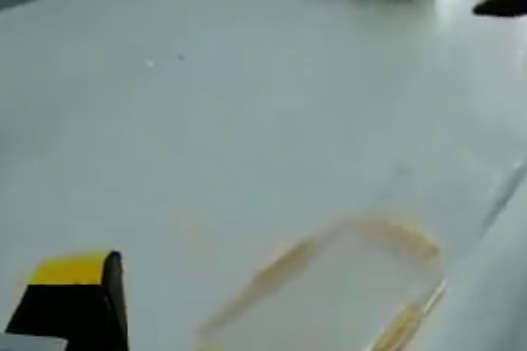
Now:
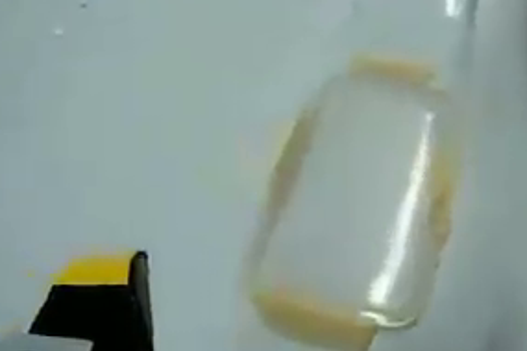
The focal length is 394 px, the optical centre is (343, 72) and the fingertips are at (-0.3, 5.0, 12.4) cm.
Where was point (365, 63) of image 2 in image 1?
[381, 220]
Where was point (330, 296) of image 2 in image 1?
out of view
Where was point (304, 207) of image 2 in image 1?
[268, 311]
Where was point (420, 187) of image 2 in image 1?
[377, 337]
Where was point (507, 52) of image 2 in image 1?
[518, 258]
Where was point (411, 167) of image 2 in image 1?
[380, 320]
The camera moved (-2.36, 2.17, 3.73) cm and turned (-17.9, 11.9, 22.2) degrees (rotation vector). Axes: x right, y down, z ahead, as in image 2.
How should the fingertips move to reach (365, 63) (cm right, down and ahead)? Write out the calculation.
Same point in image 1: (381, 220)
Lens distortion: too large to triangulate
Depth by eye ≈ 31.4 cm
Right of the camera = (x - centre x) · depth / focal length = (365 - 343) · 31.4 / 394 = 1.8 cm
Down from the camera = (y - centre y) · depth / focal length = (63 - 72) · 31.4 / 394 = -0.7 cm
Offset = (right, down, depth) - fingertips = (1.8, -0.7, 31.4) - (-0.3, 5.0, 12.4) = (2.1, -5.7, 19.0) cm
Between the fingers? no
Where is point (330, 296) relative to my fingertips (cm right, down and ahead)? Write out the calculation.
Same point in image 1: out of view, so can't triangulate
Depth by eye ≈ 19.4 cm
Right of the camera ≈ -0.8 cm
Down from the camera ≈ 12.5 cm
Offset = (right, down, depth) - fingertips = (-0.8, 12.5, 19.4) - (-0.3, 5.0, 12.4) = (-0.5, 7.5, 7.0) cm
Between the fingers? no
